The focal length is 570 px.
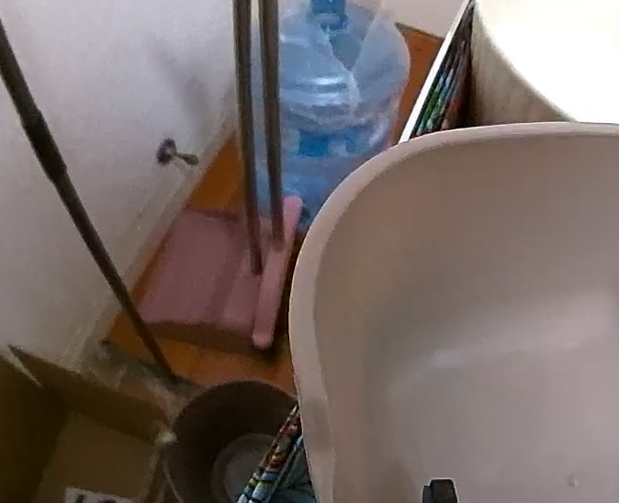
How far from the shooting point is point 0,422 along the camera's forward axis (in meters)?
0.72

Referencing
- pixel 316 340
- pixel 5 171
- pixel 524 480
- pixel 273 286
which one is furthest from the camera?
pixel 273 286

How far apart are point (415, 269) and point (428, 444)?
0.05 m

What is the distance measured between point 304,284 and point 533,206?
0.245ft

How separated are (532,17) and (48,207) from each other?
741 mm

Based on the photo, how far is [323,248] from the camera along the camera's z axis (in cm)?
11.6

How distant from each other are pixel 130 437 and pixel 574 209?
2.850 feet

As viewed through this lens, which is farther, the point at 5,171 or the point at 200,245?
the point at 200,245

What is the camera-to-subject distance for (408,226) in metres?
0.14

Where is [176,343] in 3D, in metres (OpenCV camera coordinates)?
(-0.247, 0.162, 1.016)

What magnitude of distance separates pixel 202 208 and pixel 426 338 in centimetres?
103.1

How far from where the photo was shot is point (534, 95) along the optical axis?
0.529ft

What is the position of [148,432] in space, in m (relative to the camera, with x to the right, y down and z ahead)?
(-0.258, 0.270, 0.826)

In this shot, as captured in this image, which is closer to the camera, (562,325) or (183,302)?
(562,325)

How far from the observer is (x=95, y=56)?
751 millimetres

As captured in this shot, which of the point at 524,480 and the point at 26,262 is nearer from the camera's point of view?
the point at 524,480

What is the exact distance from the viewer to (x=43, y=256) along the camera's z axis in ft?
2.62

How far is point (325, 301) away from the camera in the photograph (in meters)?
0.12

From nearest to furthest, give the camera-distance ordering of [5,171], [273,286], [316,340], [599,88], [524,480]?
[316,340] < [524,480] < [599,88] < [5,171] < [273,286]

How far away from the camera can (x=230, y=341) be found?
1.00 m

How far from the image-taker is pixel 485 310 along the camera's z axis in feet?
0.54

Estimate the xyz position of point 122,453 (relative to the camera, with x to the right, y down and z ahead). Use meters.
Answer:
(-0.318, 0.316, 0.856)

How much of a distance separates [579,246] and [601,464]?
6.8 centimetres
